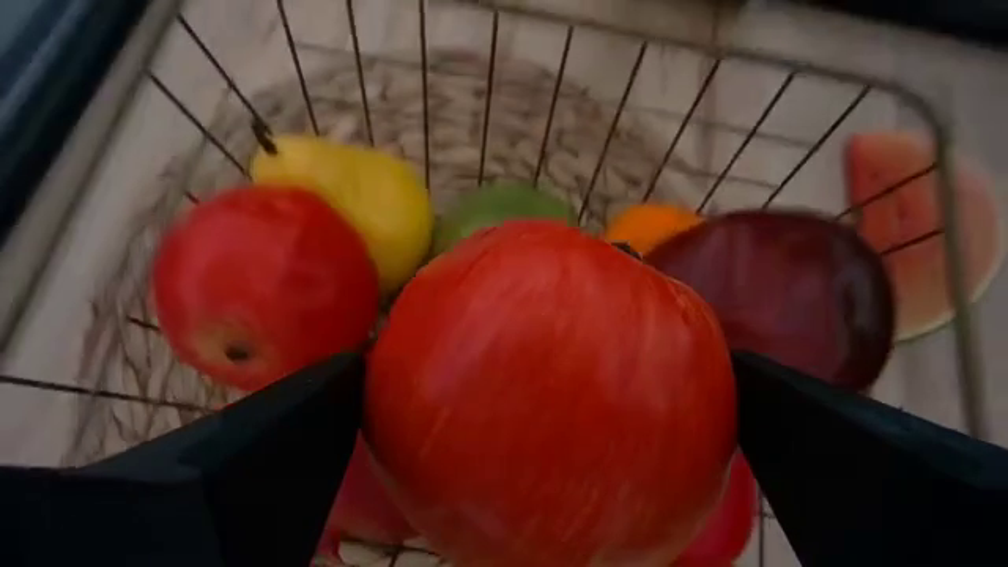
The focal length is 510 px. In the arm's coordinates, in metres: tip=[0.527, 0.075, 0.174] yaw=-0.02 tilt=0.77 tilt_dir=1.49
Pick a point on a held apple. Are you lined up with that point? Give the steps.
Held apple: pixel (550, 411)
Spot straight below the gripper: (554, 376)
Error right in the image ≈ -0.005 m
Error up in the image ≈ -0.013 m
Image right, in the arm's axes = (cos(yaw), sin(yaw)) = (cos(-0.02), sin(-0.02)) = (1.000, -0.020)
Image up, in the arm's axes = (-sin(yaw), cos(yaw)) = (0.020, 1.000)
Move = error right · image right + error up · image up = -0.005 · (1.000, -0.020) + (-0.013) · (0.020, 1.000) = (-0.005, -0.013) m
Target = tip + move = (0.527, 0.075) + (-0.005, -0.013) = (0.522, 0.062) m
Distance to move = √((-0.005)² + (-0.013)²) = 0.014 m
Lined up (within 0.02 m)? 0.014 < 0.02, so yes
